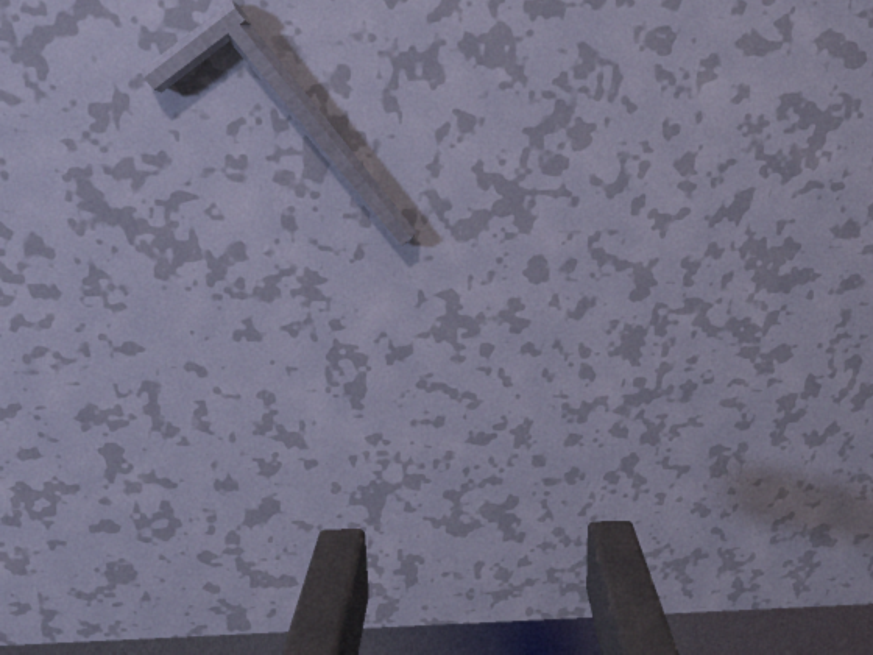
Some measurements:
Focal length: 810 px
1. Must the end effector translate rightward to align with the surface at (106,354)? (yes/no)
No.
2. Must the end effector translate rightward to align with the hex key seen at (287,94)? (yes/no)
No.
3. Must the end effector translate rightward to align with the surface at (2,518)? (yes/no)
No.
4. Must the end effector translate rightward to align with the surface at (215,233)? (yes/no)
No.
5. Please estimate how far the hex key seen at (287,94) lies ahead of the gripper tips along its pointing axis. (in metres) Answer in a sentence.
Projected onto the approach axis, the distance from the fingertips to the hex key seen at (287,94) comes to 0.033 m.
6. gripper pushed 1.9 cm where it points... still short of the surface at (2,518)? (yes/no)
Yes.
